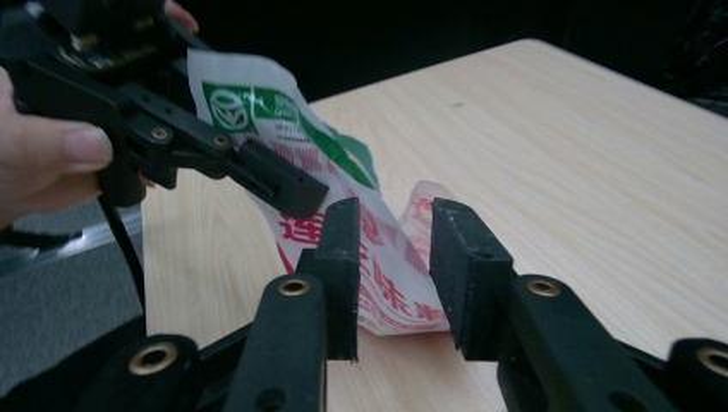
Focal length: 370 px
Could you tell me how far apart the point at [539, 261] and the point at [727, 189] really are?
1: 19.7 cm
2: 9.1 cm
1
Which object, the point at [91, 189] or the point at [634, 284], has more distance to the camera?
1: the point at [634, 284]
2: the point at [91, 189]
1
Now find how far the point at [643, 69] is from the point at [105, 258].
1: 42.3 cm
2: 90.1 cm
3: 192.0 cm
3
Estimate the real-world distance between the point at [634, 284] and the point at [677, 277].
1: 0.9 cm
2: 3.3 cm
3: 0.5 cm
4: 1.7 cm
2
